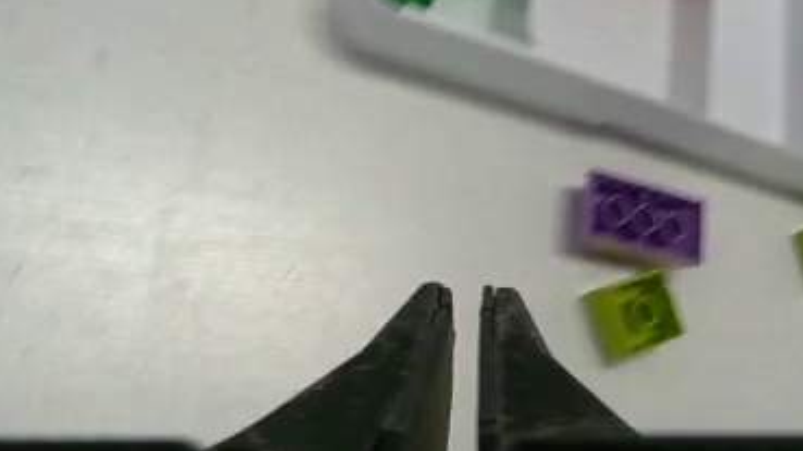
Question: quick one: does the green brick at pixel x=632, y=310 move right or left to get to the white ridged plastic tray at pixel x=771, y=64?
Answer: Right.

Question: Please state whether the white ridged plastic tray at pixel x=771, y=64 is down or up from the purple brick at pixel x=632, y=221 in the image frame.
Answer: Up.

Question: quick one: in the image, would the green brick at pixel x=632, y=310 go down or up to get to the white ridged plastic tray at pixel x=771, y=64?
Answer: Up.

Question: Which direction, right or left, would a robot push the purple brick at pixel x=632, y=221 to get it to the white ridged plastic tray at pixel x=771, y=64?
Answer: Right.

